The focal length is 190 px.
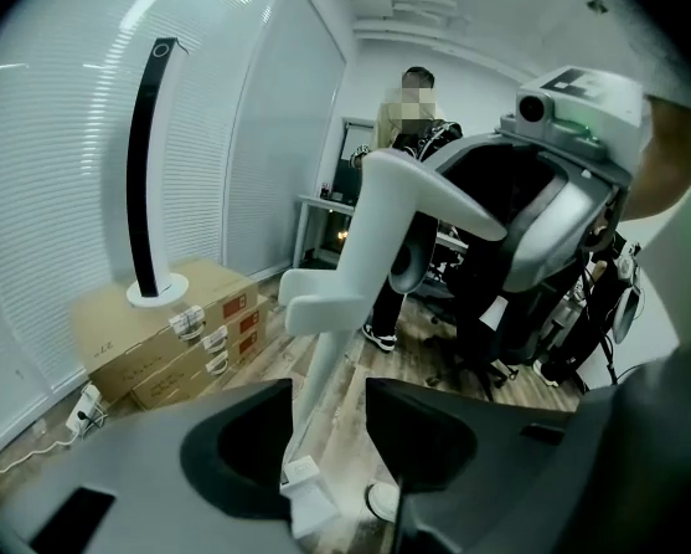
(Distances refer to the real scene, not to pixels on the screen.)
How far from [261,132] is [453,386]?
6.623 feet

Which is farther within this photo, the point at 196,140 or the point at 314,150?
the point at 314,150

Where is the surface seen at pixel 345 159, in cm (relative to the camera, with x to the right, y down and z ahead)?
(1.3, -144.6, 212.2)

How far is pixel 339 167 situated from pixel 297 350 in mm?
2070

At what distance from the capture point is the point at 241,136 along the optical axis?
86.9cm

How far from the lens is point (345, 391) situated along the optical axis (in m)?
0.81

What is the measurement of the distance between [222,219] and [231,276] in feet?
1.51

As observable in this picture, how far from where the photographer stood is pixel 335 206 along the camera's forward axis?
161.4 centimetres

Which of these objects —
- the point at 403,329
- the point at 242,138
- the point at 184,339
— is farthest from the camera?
the point at 403,329

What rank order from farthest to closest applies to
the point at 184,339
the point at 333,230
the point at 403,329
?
1. the point at 333,230
2. the point at 403,329
3. the point at 184,339

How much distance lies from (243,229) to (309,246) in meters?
1.08

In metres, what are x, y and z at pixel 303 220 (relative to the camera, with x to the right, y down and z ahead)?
(-0.414, -0.566, 1.804)

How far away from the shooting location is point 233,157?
88.7 centimetres

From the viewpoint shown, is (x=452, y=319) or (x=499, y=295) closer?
(x=499, y=295)

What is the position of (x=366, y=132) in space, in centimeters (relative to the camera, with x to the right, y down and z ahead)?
(26.9, -173.7, 196.1)

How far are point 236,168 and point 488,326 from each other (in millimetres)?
1618

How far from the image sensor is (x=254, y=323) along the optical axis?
86.0 centimetres

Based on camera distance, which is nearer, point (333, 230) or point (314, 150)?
point (314, 150)

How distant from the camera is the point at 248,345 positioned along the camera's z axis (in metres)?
0.85

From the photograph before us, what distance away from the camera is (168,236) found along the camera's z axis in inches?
27.00

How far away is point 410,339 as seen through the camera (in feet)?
4.36

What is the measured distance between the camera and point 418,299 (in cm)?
207.2

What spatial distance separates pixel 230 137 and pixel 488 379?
203.7cm
